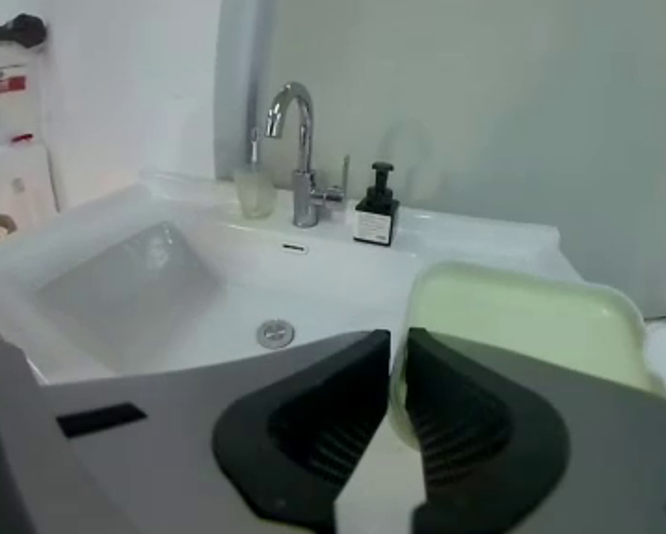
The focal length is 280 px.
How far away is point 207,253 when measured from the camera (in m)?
0.589

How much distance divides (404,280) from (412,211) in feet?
0.478

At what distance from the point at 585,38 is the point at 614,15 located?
112 mm

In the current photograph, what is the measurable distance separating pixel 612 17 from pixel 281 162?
36.86 inches

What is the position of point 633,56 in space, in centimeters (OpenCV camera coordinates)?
(68.3, -45.7, 28.6)

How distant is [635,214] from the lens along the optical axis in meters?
0.469

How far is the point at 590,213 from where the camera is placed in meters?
0.517

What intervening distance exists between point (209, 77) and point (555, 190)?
865mm

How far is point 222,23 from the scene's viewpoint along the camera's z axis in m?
0.472

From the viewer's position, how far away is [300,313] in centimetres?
54.3

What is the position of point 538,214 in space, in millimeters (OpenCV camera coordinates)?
(507, -109, 571)

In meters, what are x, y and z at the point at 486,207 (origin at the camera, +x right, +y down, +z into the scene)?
(0.374, -0.136, 0.611)

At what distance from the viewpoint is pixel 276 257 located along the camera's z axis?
54.4 centimetres

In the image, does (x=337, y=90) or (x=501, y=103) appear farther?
(x=337, y=90)

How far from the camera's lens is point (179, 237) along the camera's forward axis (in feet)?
1.931

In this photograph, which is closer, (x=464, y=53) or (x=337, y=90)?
(x=464, y=53)

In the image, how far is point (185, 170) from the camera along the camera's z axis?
0.672m

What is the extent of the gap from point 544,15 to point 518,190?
0.433 m

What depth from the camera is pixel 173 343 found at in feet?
1.607

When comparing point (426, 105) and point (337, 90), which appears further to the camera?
point (337, 90)

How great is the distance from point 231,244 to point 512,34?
2.481ft
